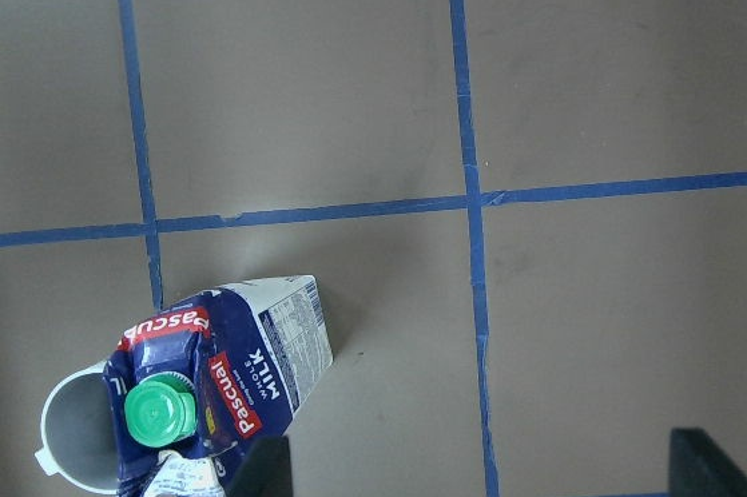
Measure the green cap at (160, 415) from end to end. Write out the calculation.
Physical size ≈ 2.9 cm
Edges: (157, 376), (163, 445)
Size in pixels = sqrt((163 - 157)^2 + (445 - 376)^2) = 69 px
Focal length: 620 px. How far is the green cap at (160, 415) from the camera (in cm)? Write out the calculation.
Depth = focal length * physical size / size in pixels = 620 * 2.9 / 69 = 26.1 cm
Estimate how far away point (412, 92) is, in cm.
44.4
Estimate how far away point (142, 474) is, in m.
0.269
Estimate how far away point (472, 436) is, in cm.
46.8
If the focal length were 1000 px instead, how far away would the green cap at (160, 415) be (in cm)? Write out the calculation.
Depth = focal length * physical size / size in pixels = 1000 * 2.9 / 69 = 42.0 cm
